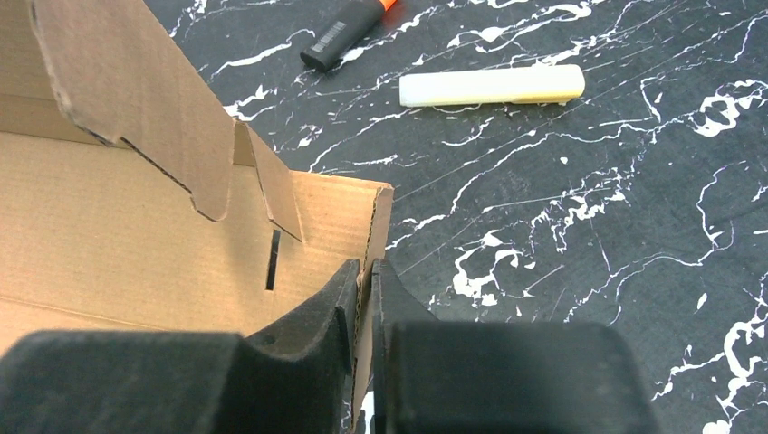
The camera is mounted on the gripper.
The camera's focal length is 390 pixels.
Okay, so there's the marker at <326, 44>. Is the cardboard at <120, 262> farther from the camera than that, or closer?
=> closer
Which way must the cardboard at <120, 262> move to reach the marker at <326, 44>, left or right?
=> right
Compared to the cardboard at <120, 262>, is the marker at <326, 44> down or up on screen?
=> up
